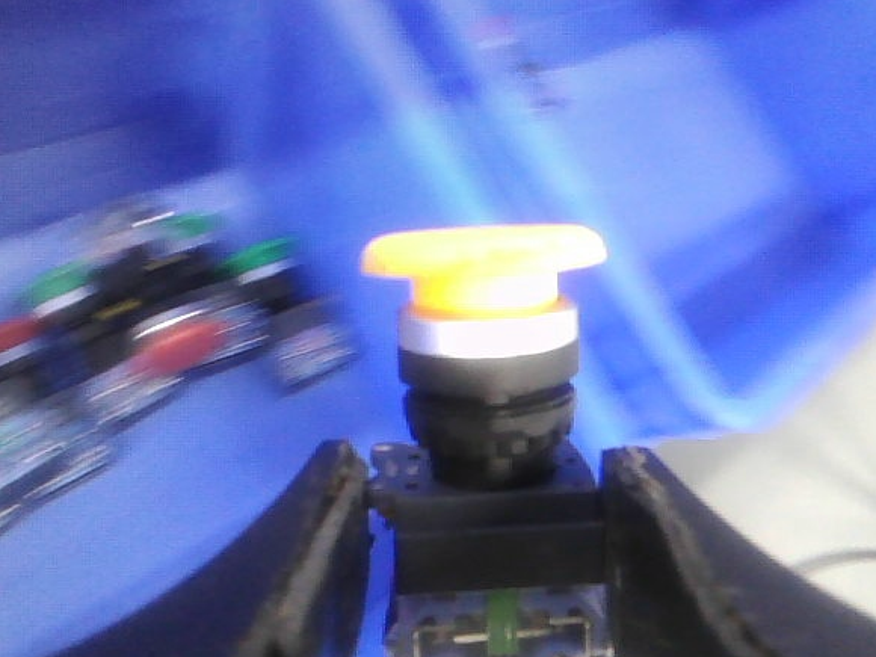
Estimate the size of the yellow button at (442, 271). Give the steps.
Real size: about 2.9 cm
Edges: (363, 271), (562, 271)
Apparent size = 562 - 363 = 199 px
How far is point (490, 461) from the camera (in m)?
0.105
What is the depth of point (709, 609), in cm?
7.2
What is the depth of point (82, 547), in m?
0.337
